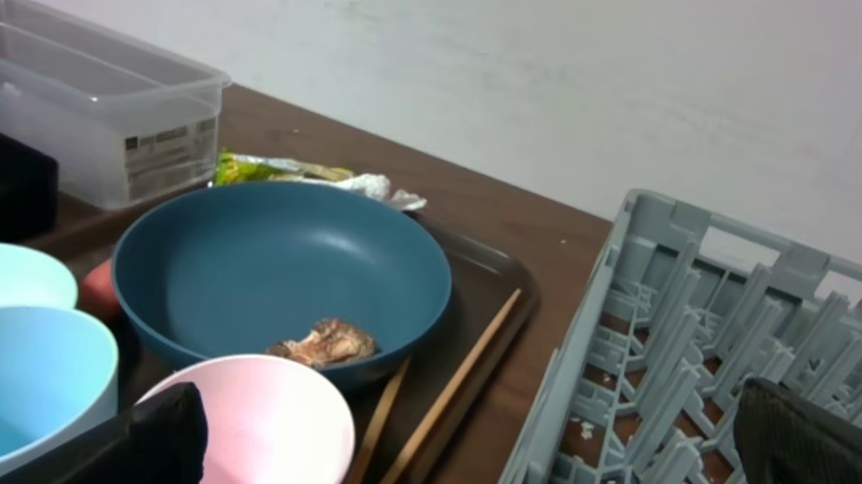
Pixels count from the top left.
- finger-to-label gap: 42.8 cm
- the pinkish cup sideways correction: left 7.0 cm
